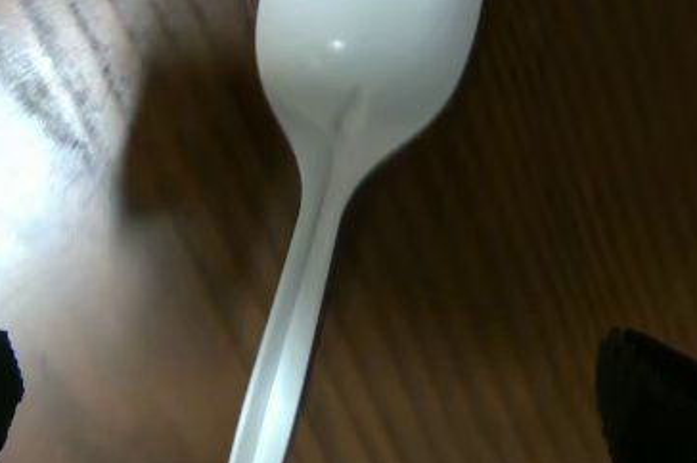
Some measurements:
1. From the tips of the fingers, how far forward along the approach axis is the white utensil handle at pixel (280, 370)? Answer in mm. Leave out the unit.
26
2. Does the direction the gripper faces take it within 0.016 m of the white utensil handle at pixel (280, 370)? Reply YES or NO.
NO
